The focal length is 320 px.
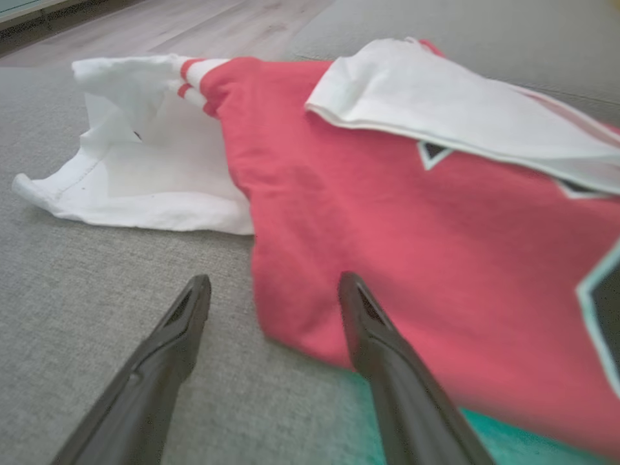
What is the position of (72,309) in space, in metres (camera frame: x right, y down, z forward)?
(-0.083, 0.027, 0.100)

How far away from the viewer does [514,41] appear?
436 mm

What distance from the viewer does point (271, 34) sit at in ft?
5.44

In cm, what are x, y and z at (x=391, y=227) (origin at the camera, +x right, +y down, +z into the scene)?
(2.8, -0.2, 11.6)

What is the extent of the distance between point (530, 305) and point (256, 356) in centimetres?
8.4

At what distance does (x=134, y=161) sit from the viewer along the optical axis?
159mm

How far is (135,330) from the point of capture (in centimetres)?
9.6

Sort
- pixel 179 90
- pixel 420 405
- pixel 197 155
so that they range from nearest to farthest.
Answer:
pixel 420 405 → pixel 179 90 → pixel 197 155

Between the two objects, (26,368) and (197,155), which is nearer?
(26,368)

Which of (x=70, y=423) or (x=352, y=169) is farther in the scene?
(x=352, y=169)

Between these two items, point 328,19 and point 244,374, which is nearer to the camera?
point 244,374

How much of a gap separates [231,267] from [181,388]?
45 millimetres

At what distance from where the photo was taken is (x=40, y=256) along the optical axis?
0.12 m

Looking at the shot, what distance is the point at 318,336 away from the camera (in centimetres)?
9.6

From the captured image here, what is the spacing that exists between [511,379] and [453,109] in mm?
96

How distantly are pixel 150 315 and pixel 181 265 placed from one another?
0.02m

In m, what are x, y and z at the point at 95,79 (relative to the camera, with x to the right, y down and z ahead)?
(-0.093, -0.067, 0.132)

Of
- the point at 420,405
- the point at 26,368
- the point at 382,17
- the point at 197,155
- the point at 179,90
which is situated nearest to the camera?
the point at 420,405

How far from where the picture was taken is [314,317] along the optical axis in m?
0.10

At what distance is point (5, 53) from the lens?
1.47 metres

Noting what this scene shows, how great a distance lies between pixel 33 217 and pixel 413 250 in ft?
0.54

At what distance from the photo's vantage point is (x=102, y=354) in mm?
90

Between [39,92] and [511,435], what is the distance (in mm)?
376
